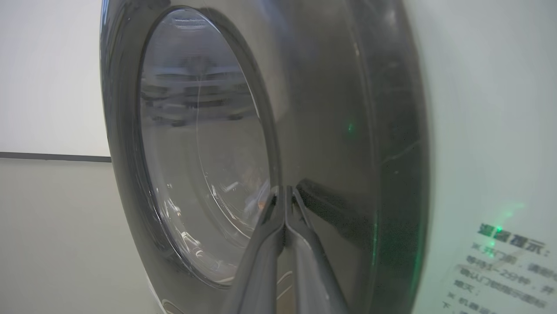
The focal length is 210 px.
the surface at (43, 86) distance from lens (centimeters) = 89.4
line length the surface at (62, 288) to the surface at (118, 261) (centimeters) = 14.5
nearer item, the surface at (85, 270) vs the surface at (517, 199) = surface at (517, 199)
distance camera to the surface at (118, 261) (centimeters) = 65.7
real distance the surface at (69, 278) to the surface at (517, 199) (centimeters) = 91.7
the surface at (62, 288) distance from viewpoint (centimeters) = 54.4
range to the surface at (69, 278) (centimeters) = 57.6
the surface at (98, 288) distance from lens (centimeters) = 56.1
